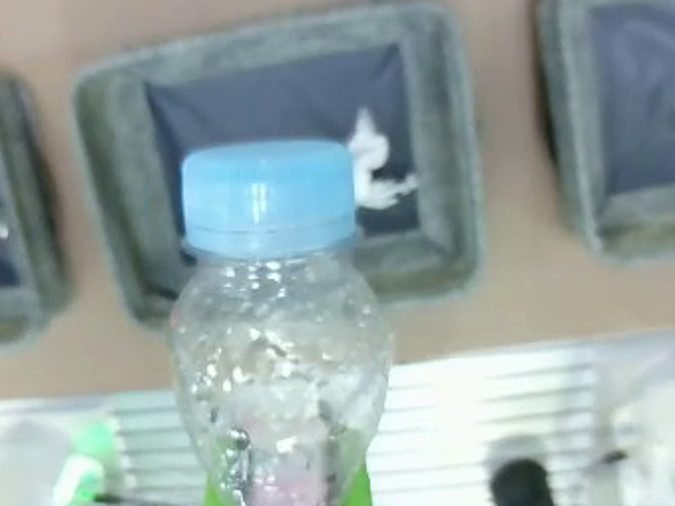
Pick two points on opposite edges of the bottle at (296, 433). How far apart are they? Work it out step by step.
True span ≈ 3.0 cm
Edge pixels: (198, 448), (377, 421)
Span in the image = √((377 − 198)² + (448 − 421)²) = 181 px
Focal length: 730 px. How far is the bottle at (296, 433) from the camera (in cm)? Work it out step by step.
Distance from the camera = focal length × true span ÷ span in the image = 730 × 3.0 ÷ 181 = 12.1 cm
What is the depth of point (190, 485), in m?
0.904
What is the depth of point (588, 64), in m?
0.521
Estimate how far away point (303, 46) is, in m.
0.542
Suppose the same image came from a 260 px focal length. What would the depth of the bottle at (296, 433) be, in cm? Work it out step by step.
Distance from the camera = focal length × true span ÷ span in the image = 260 × 3.0 ÷ 181 = 4.3 cm
